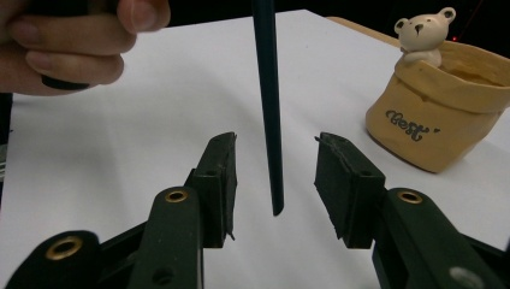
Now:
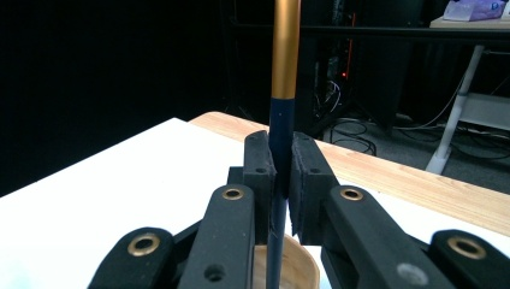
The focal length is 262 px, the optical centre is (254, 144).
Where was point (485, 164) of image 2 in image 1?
out of view
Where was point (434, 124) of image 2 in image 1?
out of view
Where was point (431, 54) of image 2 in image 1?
out of view
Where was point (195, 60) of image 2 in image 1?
out of view
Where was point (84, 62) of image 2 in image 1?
out of view
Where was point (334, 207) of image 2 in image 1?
on the gripper
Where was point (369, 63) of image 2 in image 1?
[497, 29]
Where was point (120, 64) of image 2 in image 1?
out of view
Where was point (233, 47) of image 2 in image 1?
out of view
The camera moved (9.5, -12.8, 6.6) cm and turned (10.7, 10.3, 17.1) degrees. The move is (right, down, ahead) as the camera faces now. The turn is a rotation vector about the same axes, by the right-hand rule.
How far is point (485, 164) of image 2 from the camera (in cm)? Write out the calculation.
In image 1: out of view, so can't triangulate
Depth by eye ≈ 139.4 cm
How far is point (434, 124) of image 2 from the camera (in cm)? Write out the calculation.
In image 1: out of view, so can't triangulate
Depth by eye ≈ 160.7 cm
